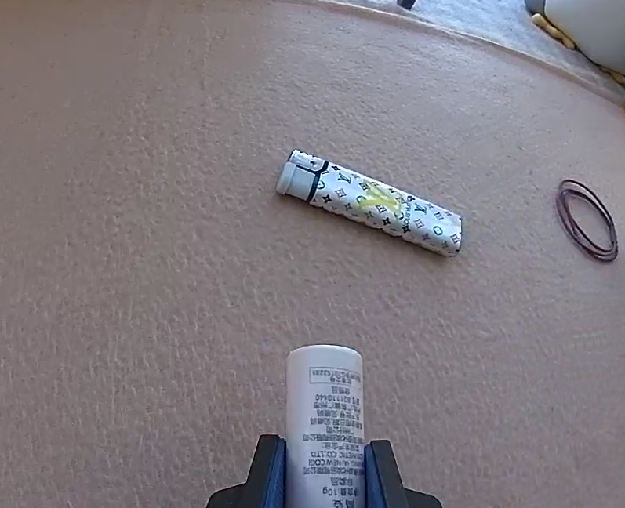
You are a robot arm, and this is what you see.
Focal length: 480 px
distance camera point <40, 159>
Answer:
18 cm
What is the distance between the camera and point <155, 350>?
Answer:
15 cm
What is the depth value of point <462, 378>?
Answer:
18 cm
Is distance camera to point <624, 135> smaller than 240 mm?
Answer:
No
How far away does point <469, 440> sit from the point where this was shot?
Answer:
17 cm
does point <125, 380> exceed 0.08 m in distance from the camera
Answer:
Yes
